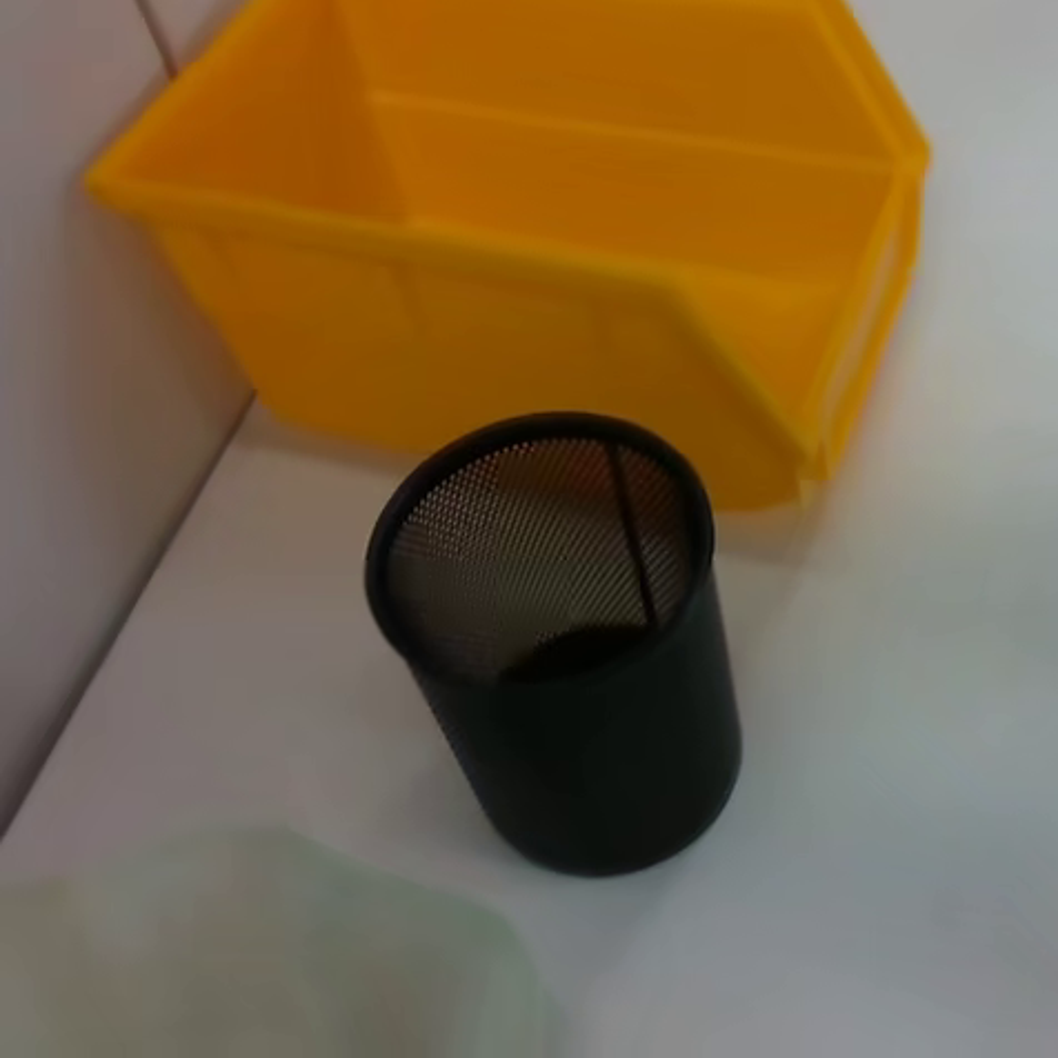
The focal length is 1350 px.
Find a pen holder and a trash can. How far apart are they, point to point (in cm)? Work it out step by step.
Pen holder: at (567, 636), depth: about 40.7 cm
Trash can: at (534, 214), depth: about 51.7 cm
Gap in the image plane: about 15.4 cm
Depth gap = 51.7 - 40.7 = 11.0 cm
Total distance = sqrt(gap in the image plane^2 + depth gap^2) = sqrt(15.4^2 + 11.0^2) = 18.9 cm
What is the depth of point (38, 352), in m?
0.396
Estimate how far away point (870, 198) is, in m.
0.458
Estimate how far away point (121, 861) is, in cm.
33.5
